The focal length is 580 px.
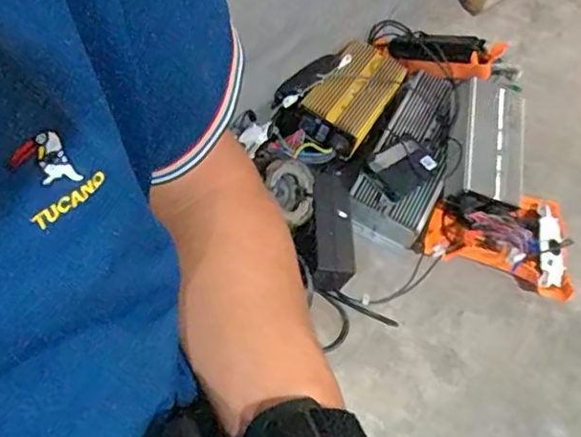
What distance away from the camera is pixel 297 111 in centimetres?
99.2

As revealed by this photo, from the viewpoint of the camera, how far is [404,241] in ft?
3.346

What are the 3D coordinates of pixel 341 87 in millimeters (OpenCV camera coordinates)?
(88, -227, 999)

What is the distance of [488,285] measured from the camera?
0.994m

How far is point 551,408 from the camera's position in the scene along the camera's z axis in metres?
0.920

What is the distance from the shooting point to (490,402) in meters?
0.924

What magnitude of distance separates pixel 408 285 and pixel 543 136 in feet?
1.449

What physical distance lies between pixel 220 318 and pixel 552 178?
0.960m

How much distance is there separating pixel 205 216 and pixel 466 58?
86.9cm

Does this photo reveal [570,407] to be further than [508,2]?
No

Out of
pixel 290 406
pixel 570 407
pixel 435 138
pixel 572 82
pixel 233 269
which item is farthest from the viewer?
pixel 572 82

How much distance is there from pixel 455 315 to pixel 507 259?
130 millimetres

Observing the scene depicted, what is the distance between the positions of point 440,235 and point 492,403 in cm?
28.0

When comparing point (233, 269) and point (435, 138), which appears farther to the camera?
point (435, 138)

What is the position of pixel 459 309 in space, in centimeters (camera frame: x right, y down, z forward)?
(28.6, 15.2, 98.3)

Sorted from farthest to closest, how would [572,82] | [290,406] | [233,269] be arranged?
[572,82] → [233,269] → [290,406]

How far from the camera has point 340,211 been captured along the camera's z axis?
96.2 centimetres

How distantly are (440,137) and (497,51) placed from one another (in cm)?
19.7

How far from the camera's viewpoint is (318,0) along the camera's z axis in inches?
36.79

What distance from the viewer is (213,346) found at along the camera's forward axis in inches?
12.00

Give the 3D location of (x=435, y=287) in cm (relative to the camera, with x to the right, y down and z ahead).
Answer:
(25.0, 11.9, 99.9)

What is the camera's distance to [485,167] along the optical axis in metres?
0.978
